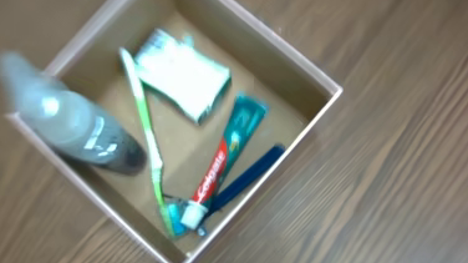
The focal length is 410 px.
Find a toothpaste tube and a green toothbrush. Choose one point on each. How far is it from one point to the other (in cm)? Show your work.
Toothpaste tube: at (248, 114), depth ≈ 40.1 cm
Green toothbrush: at (157, 163), depth ≈ 40.1 cm
Difference in the image plane ≈ 10.3 cm
Depth difference = 40.1 − 40.1 = 0.0 cm
Total distance = √(difference in the image plane² + depth difference²) = √(10.3² + 0.0²) = 10.3 cm
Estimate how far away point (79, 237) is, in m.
0.413
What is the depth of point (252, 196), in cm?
40.3
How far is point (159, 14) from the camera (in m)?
0.394
